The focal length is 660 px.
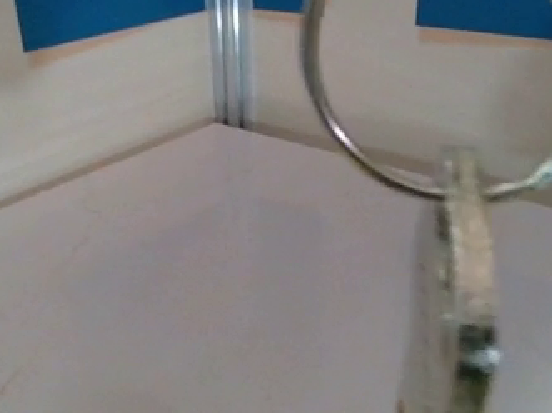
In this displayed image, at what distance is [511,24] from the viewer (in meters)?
0.615

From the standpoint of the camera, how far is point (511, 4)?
1.998ft

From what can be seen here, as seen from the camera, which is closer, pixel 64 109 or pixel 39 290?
pixel 39 290

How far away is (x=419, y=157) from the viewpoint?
71.3 cm

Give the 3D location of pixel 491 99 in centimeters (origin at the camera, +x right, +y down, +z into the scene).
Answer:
(21.0, -10.5, 64.7)

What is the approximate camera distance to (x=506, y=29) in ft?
2.028

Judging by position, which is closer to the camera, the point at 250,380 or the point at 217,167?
the point at 250,380

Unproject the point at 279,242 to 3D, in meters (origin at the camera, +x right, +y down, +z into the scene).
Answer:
(0.002, 0.029, 0.525)

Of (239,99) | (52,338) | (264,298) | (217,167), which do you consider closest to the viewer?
(52,338)

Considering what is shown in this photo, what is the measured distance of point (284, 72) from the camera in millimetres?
782

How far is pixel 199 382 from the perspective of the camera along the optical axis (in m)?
0.376

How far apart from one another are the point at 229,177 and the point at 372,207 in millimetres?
149

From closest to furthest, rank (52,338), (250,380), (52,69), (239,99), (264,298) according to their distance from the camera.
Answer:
(250,380) < (52,338) < (264,298) < (52,69) < (239,99)

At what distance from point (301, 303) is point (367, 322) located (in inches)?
1.87

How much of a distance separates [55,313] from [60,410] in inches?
3.84

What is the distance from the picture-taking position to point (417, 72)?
68.4cm

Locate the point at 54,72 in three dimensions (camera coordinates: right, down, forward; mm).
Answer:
(-214, -129, 623)

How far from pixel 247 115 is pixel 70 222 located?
326mm

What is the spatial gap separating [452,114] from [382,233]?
0.675ft

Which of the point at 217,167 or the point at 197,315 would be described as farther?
the point at 217,167

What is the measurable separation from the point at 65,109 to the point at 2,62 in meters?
0.082

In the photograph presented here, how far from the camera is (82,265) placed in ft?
1.627

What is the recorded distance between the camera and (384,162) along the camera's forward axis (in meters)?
0.741
